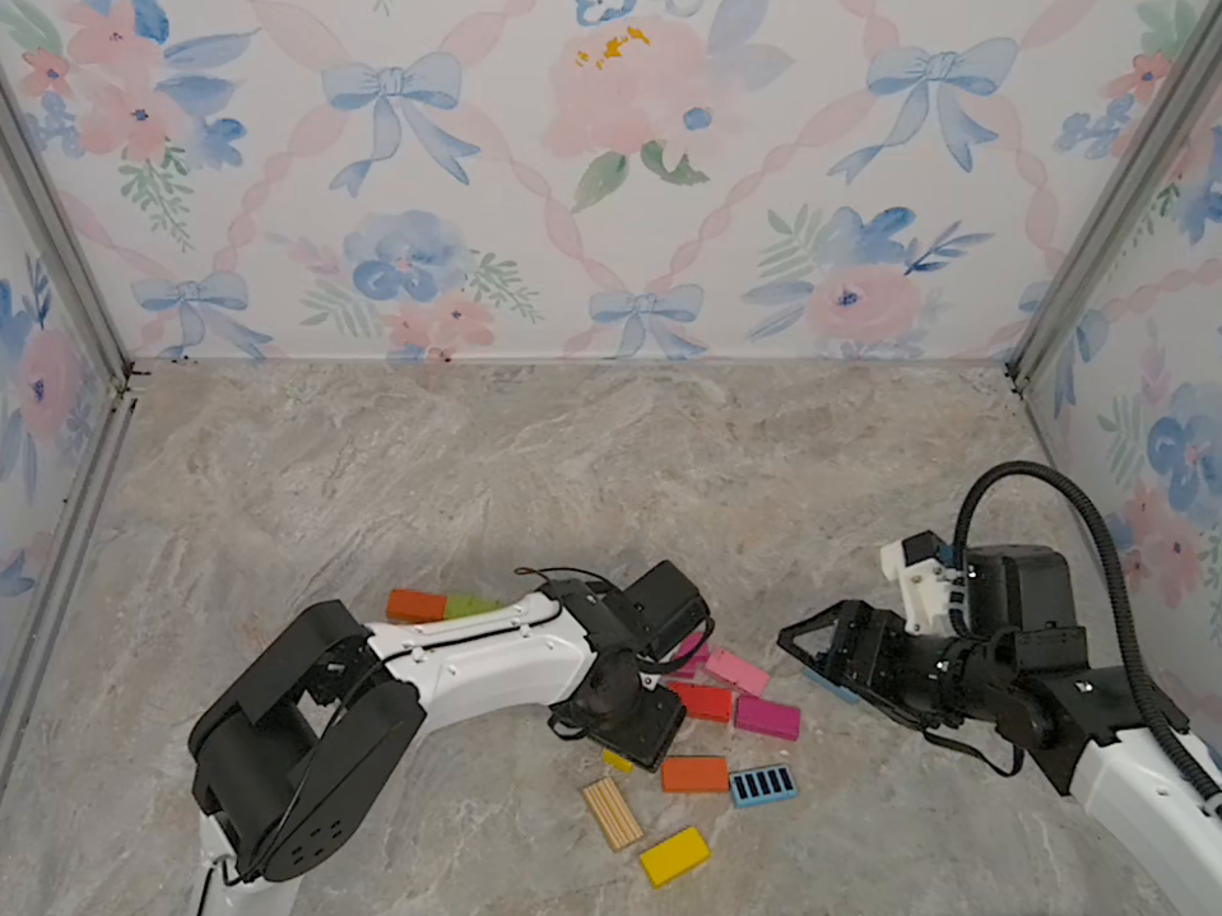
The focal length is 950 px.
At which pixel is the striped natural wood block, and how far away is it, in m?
(616, 819), 0.861 m
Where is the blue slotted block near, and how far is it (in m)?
(774, 784), 0.882 m
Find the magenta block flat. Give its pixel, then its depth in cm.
(754, 712), 93.5 cm
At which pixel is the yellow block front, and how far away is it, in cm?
(688, 850), 85.2 cm
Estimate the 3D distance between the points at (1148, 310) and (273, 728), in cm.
102.8
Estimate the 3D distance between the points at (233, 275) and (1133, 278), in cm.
104.4
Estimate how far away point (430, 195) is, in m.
1.09
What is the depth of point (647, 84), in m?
0.99
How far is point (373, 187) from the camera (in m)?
1.07
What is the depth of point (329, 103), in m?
1.00
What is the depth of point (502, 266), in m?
1.17
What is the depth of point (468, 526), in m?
1.08
